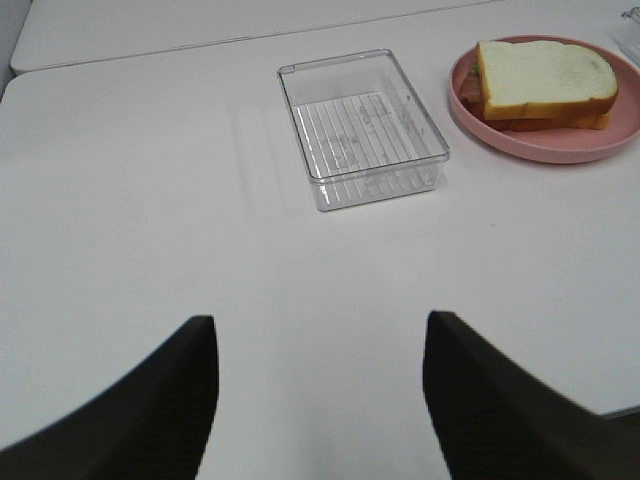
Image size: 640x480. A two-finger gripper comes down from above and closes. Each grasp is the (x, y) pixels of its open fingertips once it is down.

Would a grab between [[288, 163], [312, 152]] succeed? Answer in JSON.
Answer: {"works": true}

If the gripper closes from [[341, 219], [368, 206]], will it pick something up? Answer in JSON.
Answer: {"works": false, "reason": "misses"}

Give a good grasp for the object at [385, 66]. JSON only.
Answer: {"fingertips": [[385, 118], [435, 112]]}

